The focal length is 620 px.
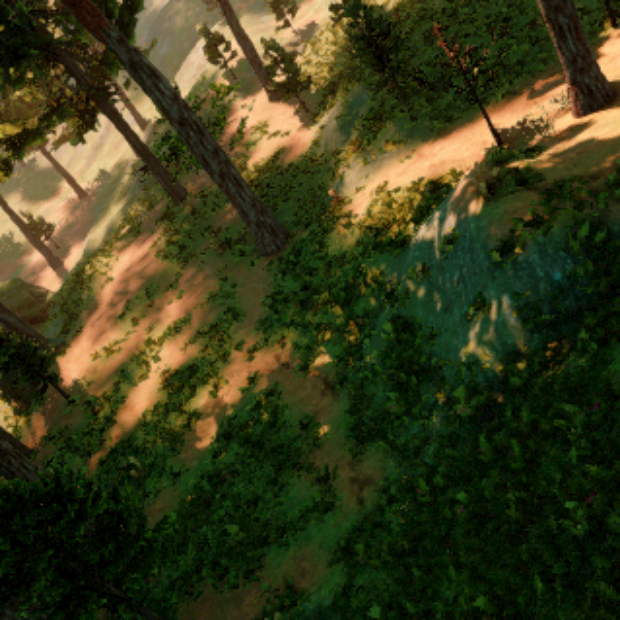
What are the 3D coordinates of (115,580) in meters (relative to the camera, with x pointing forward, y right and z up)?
(11.85, -3.78, -5.30)

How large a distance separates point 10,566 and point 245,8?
49653 millimetres

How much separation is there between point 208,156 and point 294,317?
22.1 ft

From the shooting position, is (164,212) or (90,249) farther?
(90,249)

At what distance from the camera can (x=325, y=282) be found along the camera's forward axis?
18631 mm

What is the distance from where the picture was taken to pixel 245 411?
16.9m

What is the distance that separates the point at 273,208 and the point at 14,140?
40.5 ft

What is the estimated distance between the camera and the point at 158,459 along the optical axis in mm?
17308

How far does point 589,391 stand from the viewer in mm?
8365

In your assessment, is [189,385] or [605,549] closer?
[605,549]

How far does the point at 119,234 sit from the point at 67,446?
52.0 ft

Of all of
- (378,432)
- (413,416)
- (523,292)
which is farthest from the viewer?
(378,432)

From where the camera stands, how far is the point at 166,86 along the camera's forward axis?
2035 cm

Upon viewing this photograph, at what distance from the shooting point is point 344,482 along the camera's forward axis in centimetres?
1281

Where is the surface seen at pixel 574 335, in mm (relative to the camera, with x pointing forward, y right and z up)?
(10167, 4369, -449)

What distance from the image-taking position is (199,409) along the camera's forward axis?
18.1m

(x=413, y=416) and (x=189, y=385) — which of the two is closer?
(x=413, y=416)

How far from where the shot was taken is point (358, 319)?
16167mm

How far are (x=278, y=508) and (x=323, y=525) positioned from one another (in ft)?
4.79

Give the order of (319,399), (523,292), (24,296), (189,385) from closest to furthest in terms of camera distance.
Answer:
(523,292)
(319,399)
(189,385)
(24,296)

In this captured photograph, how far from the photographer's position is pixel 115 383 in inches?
882

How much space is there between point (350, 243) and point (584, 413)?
11.8m

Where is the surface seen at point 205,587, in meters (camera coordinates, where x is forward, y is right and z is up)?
(12.80, -2.22, -5.91)
